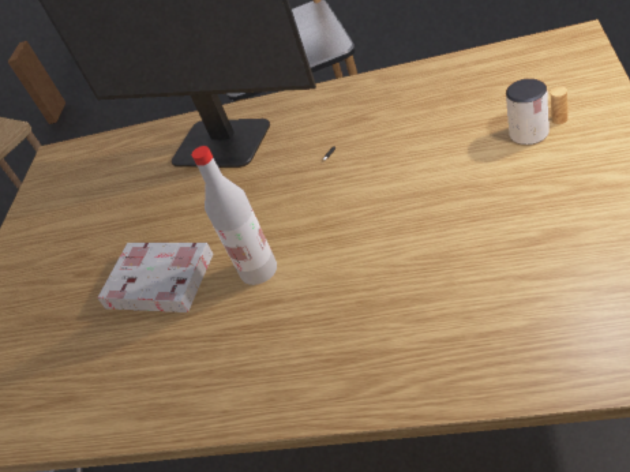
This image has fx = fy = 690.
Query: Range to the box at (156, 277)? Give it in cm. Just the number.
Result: 134
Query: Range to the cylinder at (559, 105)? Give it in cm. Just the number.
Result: 135
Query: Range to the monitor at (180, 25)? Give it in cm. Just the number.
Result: 141
